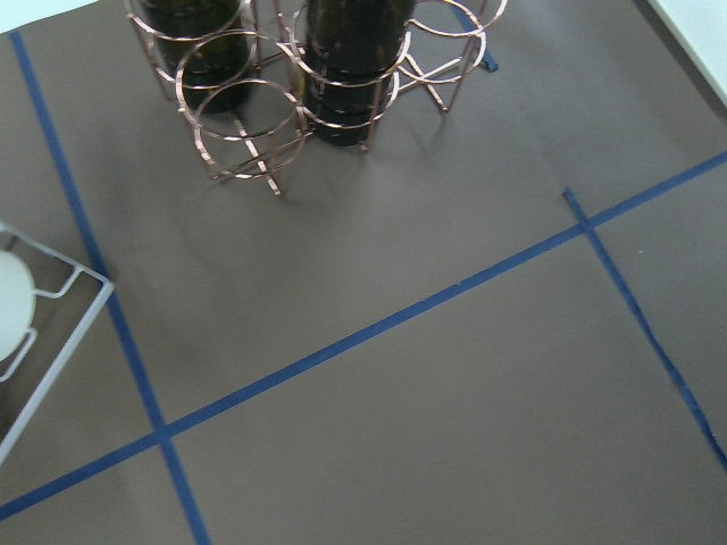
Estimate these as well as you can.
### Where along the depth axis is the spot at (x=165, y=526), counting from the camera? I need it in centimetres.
39.6

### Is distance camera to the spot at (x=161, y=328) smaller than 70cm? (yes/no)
yes

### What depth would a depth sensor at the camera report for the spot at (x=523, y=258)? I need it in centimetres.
47.1

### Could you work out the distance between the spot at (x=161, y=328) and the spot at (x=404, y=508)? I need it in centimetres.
24.2

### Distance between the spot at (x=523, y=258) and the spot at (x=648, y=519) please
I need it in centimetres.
23.5

